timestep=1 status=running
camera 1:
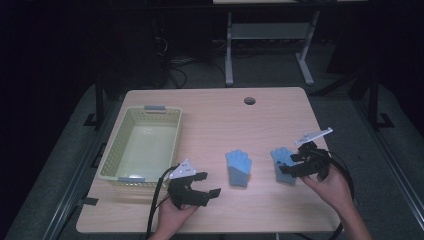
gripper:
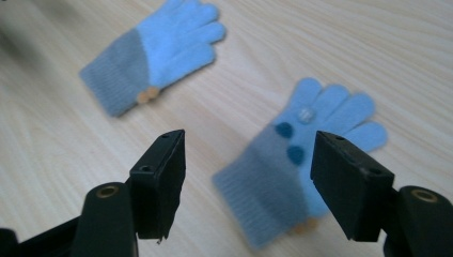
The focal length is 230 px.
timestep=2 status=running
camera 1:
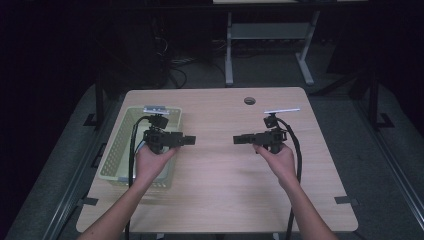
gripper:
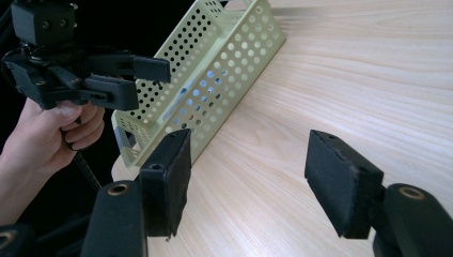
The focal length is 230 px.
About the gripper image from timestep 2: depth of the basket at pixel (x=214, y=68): 301 mm.
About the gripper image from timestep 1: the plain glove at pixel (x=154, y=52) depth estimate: 204 mm.
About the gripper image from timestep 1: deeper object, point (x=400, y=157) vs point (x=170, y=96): Point (x=170, y=96).
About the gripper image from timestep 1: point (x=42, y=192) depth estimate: 186 mm.
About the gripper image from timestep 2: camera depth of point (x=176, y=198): 76 mm.
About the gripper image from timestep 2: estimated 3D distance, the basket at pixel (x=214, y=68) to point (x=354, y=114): 172 mm.
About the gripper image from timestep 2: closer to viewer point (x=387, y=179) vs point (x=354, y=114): Point (x=387, y=179).
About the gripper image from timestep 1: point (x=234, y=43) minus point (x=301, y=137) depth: 48 mm.
